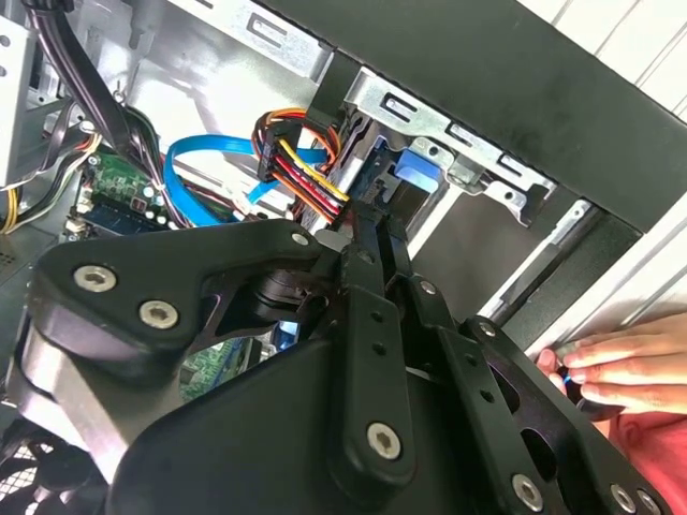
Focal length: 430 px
Query: How far from the camera would you say point (374,155) is (metres)? Just the number.
Result: 0.171
Query: How far away from the viewer does point (87,495) sit (metres)? Just the number.
Result: 0.328
Query: Point (55,362) and point (287,499): distance (metres)? Just the number.
Result: 0.043
Query: How far into the scene is point (55,362), counting from the camera (metres)? Just the number.
Result: 0.068
Query: What's the z-distance of point (128,140) from the camera (metres)? Just the number.
Result: 0.210
